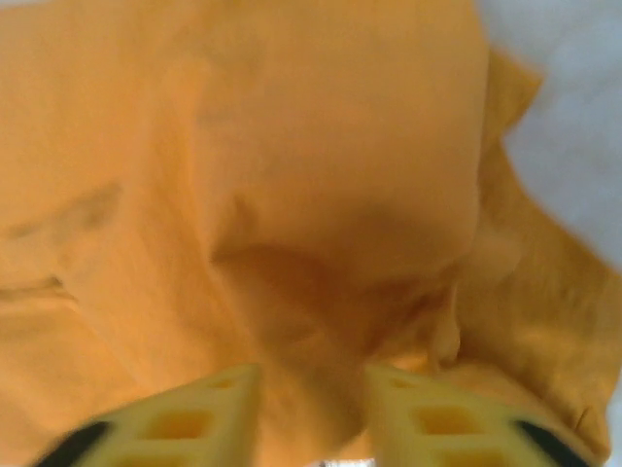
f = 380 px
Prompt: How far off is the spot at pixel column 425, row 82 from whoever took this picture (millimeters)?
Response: Approximately 128 millimeters.

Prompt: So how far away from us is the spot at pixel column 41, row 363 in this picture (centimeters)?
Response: Approximately 18.2 centimeters.

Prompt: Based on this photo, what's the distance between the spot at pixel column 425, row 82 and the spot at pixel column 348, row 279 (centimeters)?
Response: Approximately 7.1 centimeters.

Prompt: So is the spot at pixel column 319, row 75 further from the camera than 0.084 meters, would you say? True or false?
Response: True.

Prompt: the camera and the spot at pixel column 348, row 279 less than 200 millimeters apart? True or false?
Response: True.

